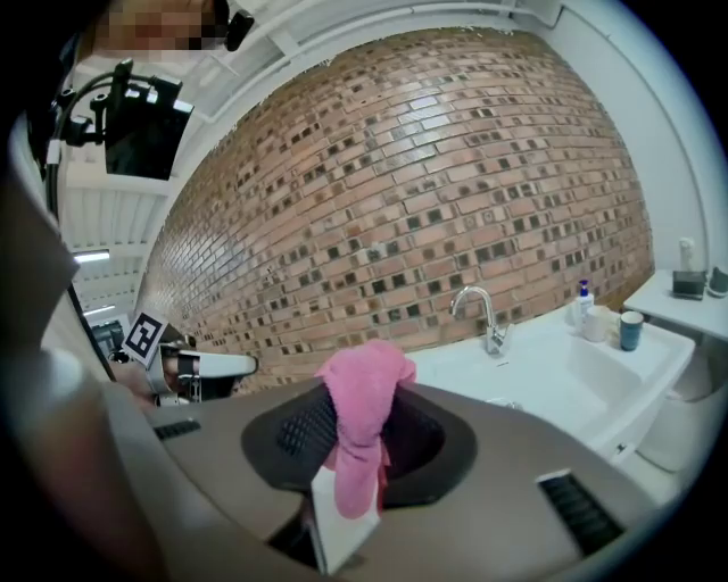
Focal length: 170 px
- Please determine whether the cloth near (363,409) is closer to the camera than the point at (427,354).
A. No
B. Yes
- B.
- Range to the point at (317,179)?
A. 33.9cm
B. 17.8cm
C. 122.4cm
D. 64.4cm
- D.
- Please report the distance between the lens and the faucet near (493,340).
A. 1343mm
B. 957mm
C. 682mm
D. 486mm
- D.
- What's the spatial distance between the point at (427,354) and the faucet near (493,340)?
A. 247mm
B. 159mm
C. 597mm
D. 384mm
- A.
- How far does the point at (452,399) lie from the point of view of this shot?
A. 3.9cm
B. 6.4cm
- B.
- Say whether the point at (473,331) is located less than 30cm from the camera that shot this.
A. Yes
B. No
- B.
